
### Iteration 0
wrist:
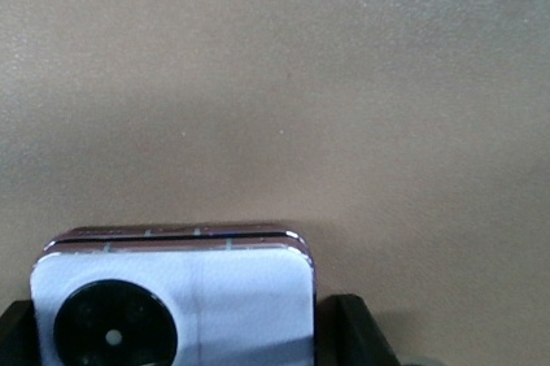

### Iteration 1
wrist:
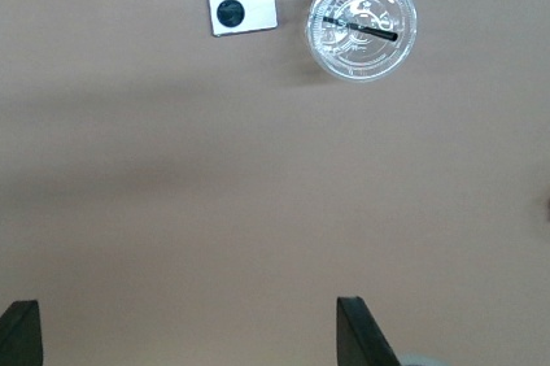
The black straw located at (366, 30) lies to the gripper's right.
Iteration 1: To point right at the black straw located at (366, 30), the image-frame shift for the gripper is up.
